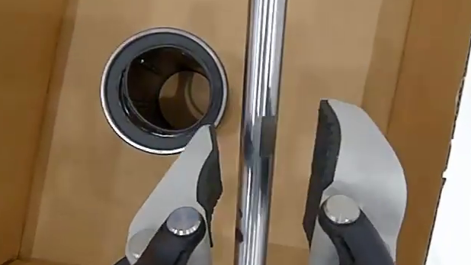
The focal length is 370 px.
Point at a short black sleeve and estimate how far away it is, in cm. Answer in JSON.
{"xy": [164, 100], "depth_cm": 21.1}
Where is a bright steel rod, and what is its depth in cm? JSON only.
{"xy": [261, 144], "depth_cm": 13.0}
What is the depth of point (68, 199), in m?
0.216
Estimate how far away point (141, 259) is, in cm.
8.0
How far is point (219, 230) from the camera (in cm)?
21.8
